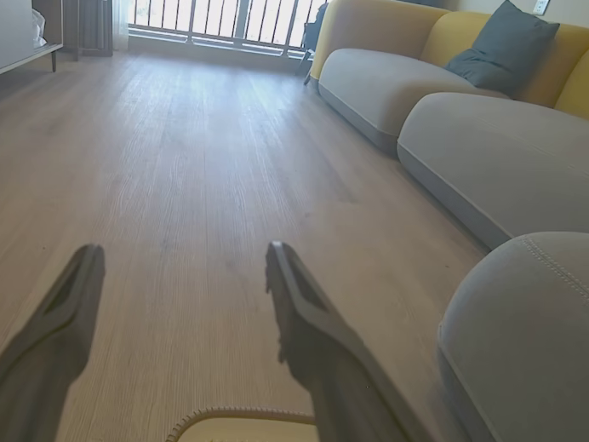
* **distance the surface at (120,186) to the seat @ (583,370):** 109.0cm.
* **real distance the surface at (96,50) to the surface at (174,348):** 273.9cm.
* **the surface at (518,170) z distance from camera:** 123.3cm.
* **the seat @ (583,370) distance from lens:** 54.0cm.
* **real distance the surface at (112,237) to the surface at (518,170):** 106.8cm.
* **the surface at (174,348) range from camera:** 72.9cm.
* **closest to lens, the surface at (96,50) or the surface at (289,427):** The surface at (289,427).
* **larger camera distance the surface at (120,186) or the surface at (136,96):** The surface at (136,96).
